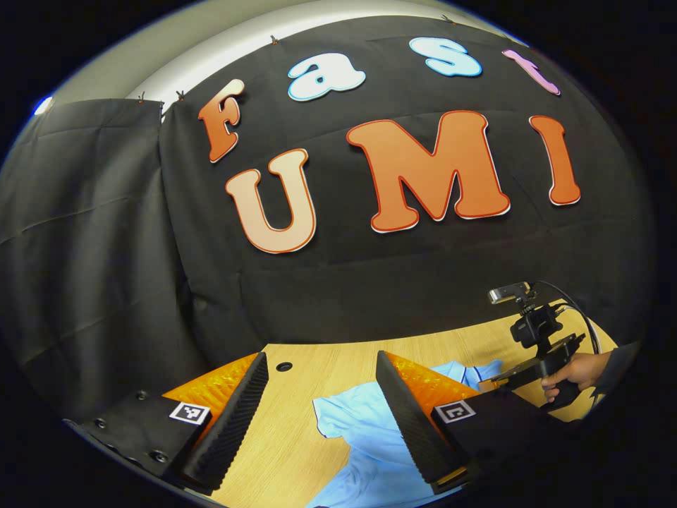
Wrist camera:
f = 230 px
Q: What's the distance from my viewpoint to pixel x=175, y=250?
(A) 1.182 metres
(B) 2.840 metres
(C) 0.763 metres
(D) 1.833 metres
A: C
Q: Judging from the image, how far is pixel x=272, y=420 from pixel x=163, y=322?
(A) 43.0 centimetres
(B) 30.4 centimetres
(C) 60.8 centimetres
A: C
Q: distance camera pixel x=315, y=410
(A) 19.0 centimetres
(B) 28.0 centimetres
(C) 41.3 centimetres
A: C
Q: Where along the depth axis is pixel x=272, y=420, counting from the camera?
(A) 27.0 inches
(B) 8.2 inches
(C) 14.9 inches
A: C
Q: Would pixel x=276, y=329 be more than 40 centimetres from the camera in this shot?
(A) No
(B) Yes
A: B
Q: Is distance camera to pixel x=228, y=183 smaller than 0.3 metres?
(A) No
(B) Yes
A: A
